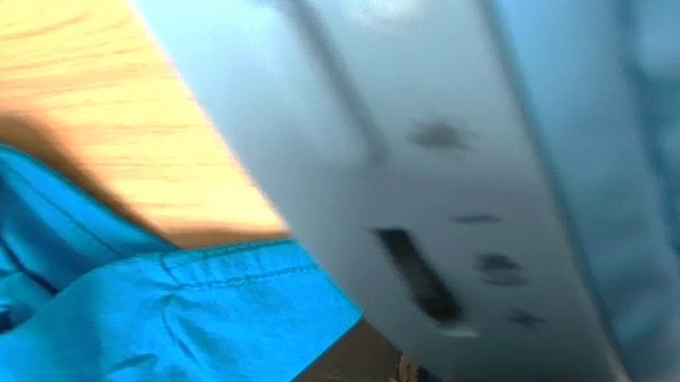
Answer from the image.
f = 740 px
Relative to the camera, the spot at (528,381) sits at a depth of 8cm.
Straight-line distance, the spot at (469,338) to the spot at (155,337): 14cm.
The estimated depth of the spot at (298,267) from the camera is 17cm.
